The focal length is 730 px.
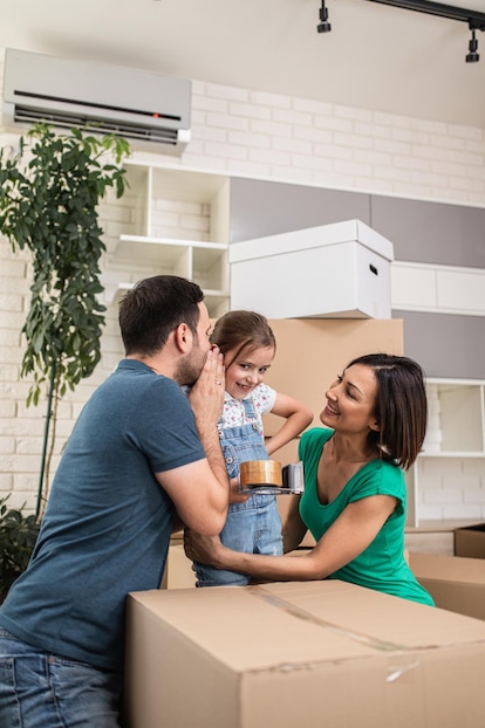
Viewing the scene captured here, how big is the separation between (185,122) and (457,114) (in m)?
1.63

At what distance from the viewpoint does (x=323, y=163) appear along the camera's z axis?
3.92 m

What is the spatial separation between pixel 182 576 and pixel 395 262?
1996 millimetres

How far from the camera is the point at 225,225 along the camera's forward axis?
3.36 m

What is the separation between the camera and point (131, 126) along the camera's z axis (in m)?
3.47

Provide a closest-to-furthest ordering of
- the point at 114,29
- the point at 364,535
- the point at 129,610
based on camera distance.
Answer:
the point at 129,610
the point at 364,535
the point at 114,29

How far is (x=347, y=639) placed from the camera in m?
0.82

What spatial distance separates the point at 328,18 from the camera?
3143 millimetres

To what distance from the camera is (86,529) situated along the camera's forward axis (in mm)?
1166

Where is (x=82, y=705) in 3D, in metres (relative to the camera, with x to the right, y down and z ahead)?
(-0.24, 0.50, 1.08)

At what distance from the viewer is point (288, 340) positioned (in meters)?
2.47

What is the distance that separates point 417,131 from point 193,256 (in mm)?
1663

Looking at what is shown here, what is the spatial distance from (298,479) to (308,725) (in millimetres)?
774

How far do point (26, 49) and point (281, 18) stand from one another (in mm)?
1207

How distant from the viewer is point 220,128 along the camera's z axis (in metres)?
3.75

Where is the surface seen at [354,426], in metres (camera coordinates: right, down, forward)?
(0.25, 0.14, 1.65)

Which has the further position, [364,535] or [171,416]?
[364,535]

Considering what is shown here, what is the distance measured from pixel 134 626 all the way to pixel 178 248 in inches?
95.5

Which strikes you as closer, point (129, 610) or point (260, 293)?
point (129, 610)

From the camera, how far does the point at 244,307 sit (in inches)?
108

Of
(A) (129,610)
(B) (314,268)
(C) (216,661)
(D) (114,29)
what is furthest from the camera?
(D) (114,29)

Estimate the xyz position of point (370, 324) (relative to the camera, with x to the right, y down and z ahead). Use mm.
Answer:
(442, -135, 2506)

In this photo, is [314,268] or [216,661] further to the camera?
[314,268]
